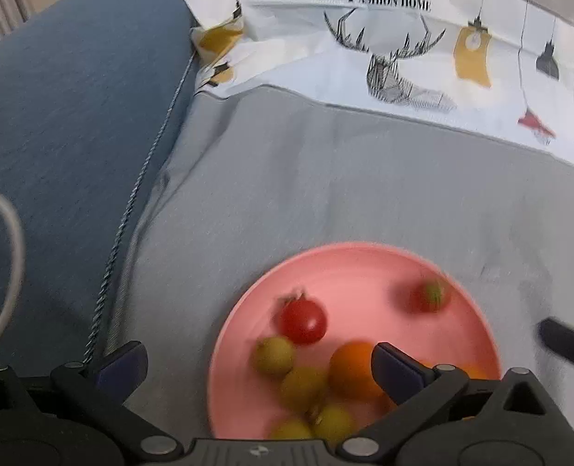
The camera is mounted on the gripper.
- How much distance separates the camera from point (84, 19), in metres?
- About 0.23 metres.
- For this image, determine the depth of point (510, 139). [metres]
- About 0.38 metres.
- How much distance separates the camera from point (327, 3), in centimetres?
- About 43 centimetres.
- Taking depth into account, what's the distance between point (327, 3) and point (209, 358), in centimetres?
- About 49 centimetres.
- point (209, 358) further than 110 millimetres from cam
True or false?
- True.
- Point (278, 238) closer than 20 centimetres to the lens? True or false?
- False.
